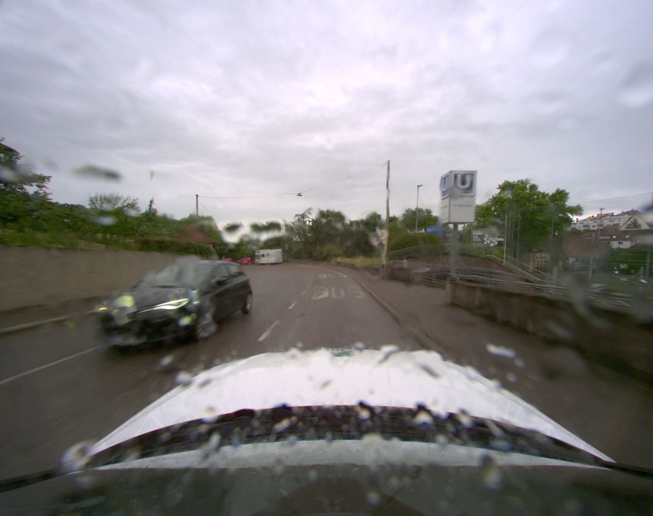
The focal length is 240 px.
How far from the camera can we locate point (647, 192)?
1531cm

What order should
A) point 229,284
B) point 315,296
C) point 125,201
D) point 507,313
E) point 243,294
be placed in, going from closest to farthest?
point 507,313 → point 229,284 → point 243,294 → point 315,296 → point 125,201

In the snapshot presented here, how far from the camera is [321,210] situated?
4736 cm

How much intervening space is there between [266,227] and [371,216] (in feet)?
74.2

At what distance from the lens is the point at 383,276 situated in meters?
16.8

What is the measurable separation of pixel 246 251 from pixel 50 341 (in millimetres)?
52594

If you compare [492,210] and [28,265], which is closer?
[28,265]

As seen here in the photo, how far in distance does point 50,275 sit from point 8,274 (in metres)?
1.01

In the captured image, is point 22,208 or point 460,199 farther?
point 22,208

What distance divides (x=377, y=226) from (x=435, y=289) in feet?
125

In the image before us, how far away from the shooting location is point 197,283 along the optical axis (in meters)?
4.93

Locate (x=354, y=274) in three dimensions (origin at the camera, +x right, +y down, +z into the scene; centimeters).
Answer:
(198, 151, 2097)

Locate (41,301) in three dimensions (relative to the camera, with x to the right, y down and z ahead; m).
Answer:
(-8.92, 1.38, 7.53)

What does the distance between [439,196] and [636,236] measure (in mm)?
18142

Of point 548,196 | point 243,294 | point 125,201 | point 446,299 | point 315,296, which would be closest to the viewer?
point 243,294

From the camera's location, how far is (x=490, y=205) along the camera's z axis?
5118cm

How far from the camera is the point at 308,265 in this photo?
38.6 metres

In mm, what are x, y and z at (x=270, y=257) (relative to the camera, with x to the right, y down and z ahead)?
(-11641, 120, 47384)

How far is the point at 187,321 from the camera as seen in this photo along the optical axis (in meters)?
4.59

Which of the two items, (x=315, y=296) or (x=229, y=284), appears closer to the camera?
(x=229, y=284)

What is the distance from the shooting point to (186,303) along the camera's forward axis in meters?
4.71

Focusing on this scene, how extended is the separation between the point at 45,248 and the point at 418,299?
12110mm

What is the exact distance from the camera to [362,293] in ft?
36.1
